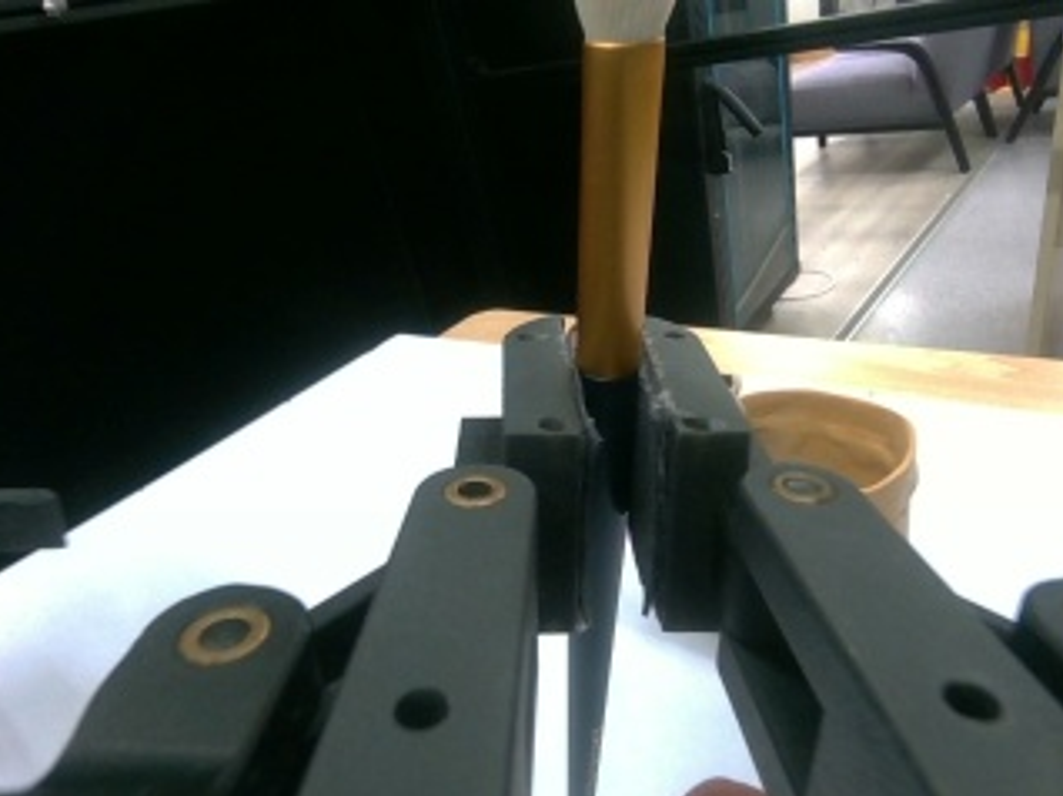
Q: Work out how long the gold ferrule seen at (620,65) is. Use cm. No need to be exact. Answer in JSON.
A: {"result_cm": 4}
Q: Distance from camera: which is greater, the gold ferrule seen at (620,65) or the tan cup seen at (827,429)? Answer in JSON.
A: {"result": "tan cup"}
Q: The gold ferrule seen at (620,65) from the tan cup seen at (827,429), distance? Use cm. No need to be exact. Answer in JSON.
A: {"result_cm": 23}
